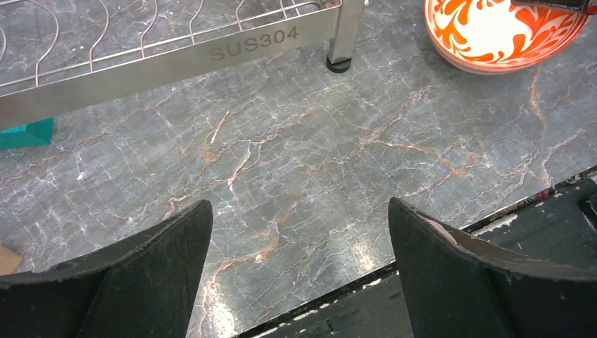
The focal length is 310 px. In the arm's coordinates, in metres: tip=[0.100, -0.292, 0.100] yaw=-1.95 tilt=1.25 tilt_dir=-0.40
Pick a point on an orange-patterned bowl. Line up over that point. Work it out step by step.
Orange-patterned bowl: at (494, 36)
Spot straight below the gripper: (295, 236)
Error right in the picture ~ 0.177 m
Error up in the picture ~ 0.167 m
Picture right, in the arm's axes = (cos(yaw), sin(yaw)) = (cos(-1.95), sin(-1.95)) = (-0.370, -0.929)
Picture up, in the arm's axes = (-sin(yaw), cos(yaw)) = (0.929, -0.370)
Move = error right * picture right + error up * picture up = 0.177 * (-0.370, -0.929) + 0.167 * (0.929, -0.370) = (0.090, -0.226) m
Goal = tip + move = (0.100, -0.292) + (0.090, -0.226) = (0.190, -0.518) m
Distance to move = sqrt(0.090**2 + (-0.226)**2) = 0.243 m
Lined up before moving (within 0.02 m)? 0.243 >= 0.02, so no
